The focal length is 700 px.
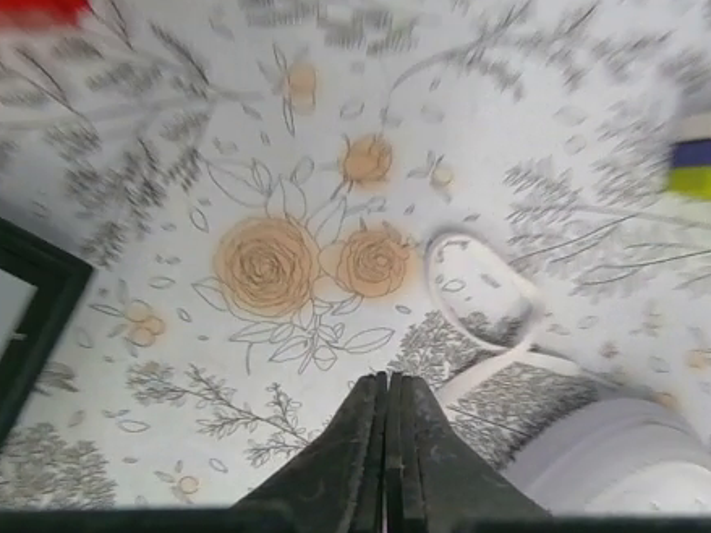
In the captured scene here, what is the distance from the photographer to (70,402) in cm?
27.2

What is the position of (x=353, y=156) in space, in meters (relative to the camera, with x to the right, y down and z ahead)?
(0.000, -0.042, 0.270)

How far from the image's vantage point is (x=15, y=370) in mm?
249

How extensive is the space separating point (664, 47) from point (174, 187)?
0.657ft

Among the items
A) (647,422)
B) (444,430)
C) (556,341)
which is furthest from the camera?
(556,341)

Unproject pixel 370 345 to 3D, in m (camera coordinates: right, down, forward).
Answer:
(0.006, 0.032, 0.279)

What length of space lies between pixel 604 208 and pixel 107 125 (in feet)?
0.638

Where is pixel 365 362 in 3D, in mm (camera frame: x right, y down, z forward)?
(4, 39, 279)

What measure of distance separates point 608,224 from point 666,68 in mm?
66

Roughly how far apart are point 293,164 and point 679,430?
182 mm

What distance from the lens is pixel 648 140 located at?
0.913 feet

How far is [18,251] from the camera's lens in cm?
24.5

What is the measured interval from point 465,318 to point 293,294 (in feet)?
0.228

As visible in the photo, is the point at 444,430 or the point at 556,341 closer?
the point at 444,430

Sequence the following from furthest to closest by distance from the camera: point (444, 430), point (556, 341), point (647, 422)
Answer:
point (556, 341) > point (647, 422) > point (444, 430)

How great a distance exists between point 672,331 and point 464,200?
0.108 m

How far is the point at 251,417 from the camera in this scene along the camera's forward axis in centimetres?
27.8

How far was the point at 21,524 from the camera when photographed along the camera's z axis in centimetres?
3.3

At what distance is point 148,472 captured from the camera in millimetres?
277

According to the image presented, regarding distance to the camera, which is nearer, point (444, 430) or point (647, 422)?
point (444, 430)

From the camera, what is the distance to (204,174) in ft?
0.876

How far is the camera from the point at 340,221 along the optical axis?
272 millimetres

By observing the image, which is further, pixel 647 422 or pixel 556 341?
pixel 556 341
